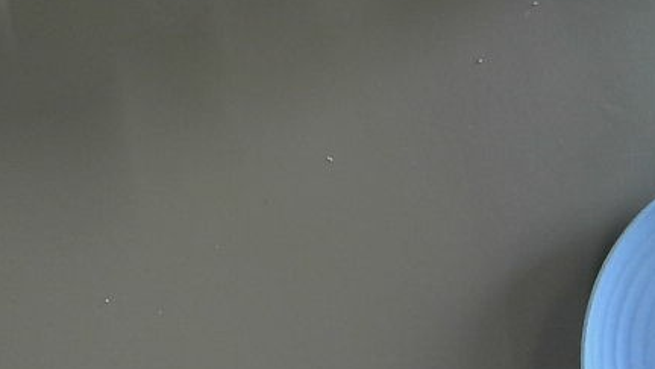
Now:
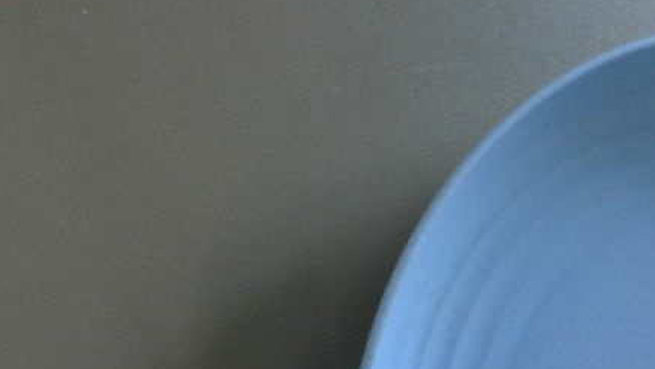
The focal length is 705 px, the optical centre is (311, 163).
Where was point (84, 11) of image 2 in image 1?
[469, 125]
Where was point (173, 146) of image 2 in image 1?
[505, 187]
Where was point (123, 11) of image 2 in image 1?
[485, 125]
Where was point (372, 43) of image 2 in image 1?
[599, 141]
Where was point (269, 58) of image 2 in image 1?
[550, 148]
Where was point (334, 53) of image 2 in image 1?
[581, 146]
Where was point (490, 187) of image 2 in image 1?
[652, 218]
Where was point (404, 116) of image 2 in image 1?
[612, 177]
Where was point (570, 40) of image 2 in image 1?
out of view
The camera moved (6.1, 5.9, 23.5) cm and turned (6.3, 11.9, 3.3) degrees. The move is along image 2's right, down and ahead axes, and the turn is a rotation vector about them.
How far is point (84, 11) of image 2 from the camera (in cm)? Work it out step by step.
Same point in image 1: (469, 125)
Lens distortion: small
Corrected for the turn = (469, 125) rotated by (-6.3, -11.9, -3.3) degrees = (320, 198)
Parallax in x = 320 - 84 = 236 px
Pixels from centre = 320 - 311 = 9 px
Depth = (focal length * move right - pixels from centre * move ahead) / parallax = (705 * 6.1 - 9 * 23.5) / 236 = (4300.5 - 211.5) / 236 = 4089 / 236 = 17.3 cm
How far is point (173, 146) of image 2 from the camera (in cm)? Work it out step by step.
Same point in image 1: (505, 187)
Lens distortion: small
Corrected for the turn = (505, 187) rotated by (-6.3, -11.9, -3.3) degrees = (358, 256)
Parallax in x = 358 - 173 = 185 px
Pixels from centre = 358 - 311 = 47 px
Depth = (focal length * move right - pixels from centre * move ahead) / parallax = (705 * 6.1 - 47 * 23.5) / 185 = (4300.5 - 1104.5) / 185 = 3196 / 185 = 17.3 cm
